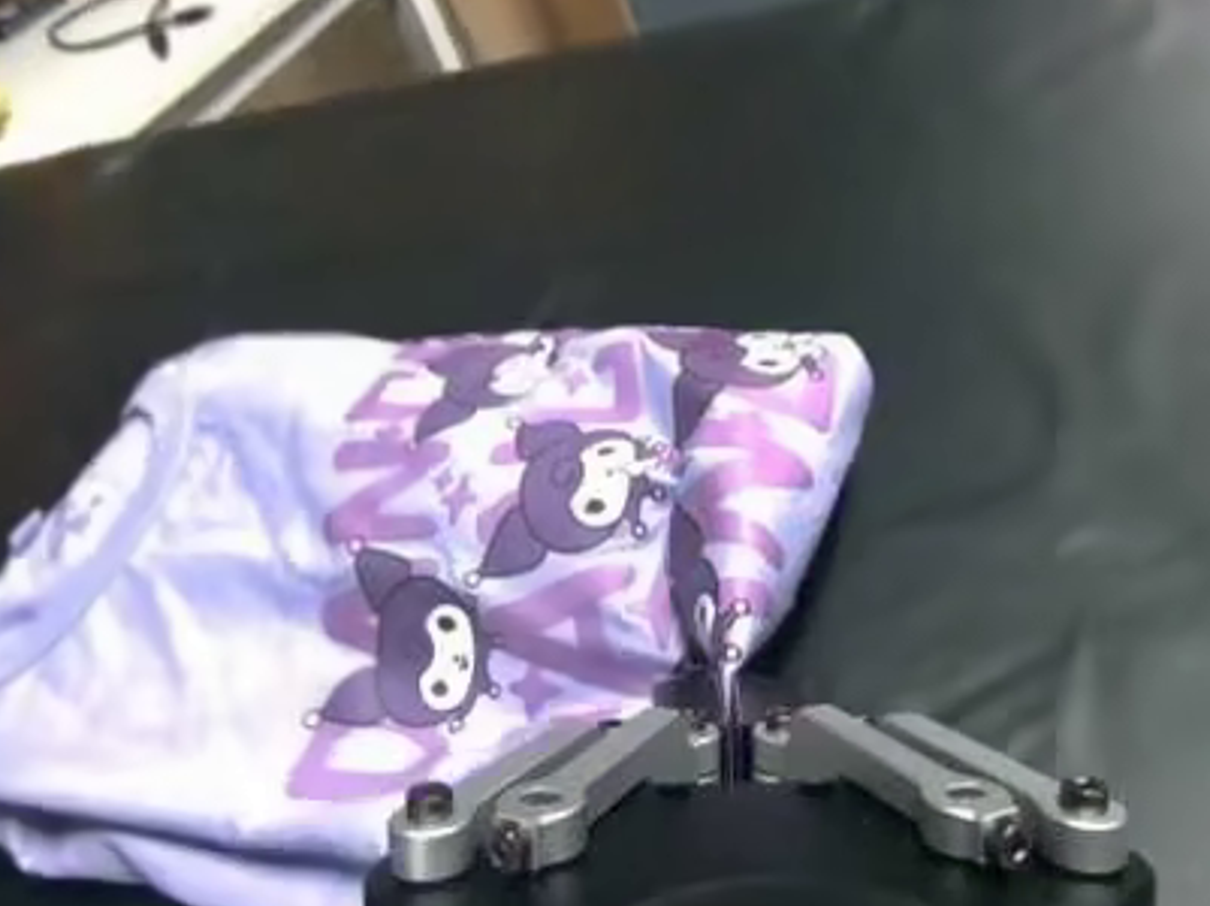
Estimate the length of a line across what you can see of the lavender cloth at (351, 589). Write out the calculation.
True size ≈ 22.8 cm
Edge pixels: (12, 857), (681, 330)
Apparent size = √((681 − 12)² + (857 − 330)²) = 852 px
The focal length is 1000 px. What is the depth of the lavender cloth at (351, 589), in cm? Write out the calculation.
Distance = focal length × true size / apparent size = 1000 × 22.8 / 852 = 26.8 cm
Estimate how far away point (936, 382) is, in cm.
29.3
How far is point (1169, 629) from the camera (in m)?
0.217
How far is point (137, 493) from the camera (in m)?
0.292
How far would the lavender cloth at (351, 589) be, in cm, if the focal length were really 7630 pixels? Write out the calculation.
Distance = focal length × true size / apparent size = 7630 × 22.8 / 852 = 204.2 cm
